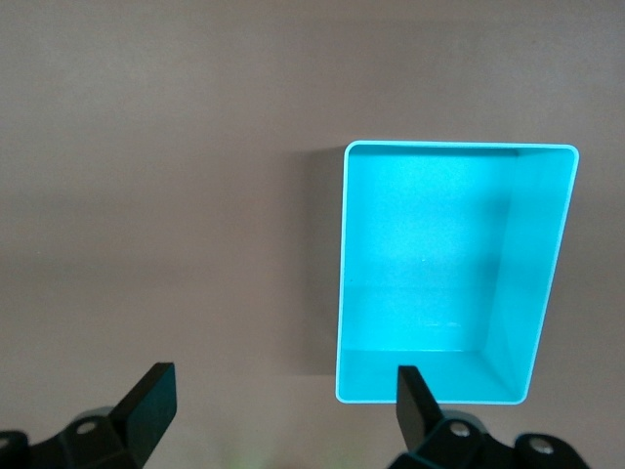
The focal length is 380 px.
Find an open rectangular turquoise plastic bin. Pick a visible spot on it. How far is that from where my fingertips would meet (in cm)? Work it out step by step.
Where the fingertips would meet: at (290, 373), depth: about 16.4 cm
Open rectangular turquoise plastic bin: at (547, 282), depth: about 42.2 cm
Ahead = object depth - fingertip depth = 42.2 - 16.4 = 25.8 cm
Right of the fingertips: about 27.2 cm
Down from the fingertips: about -0.7 cm
Distance = sqrt(ahead^2 + right^2 + down^2) = sqrt(25.8^2 + 27.2^2 + (-0.7)^2) = 37.5 cm
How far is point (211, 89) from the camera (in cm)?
45.7
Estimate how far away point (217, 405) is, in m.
0.59
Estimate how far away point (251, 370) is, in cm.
57.0
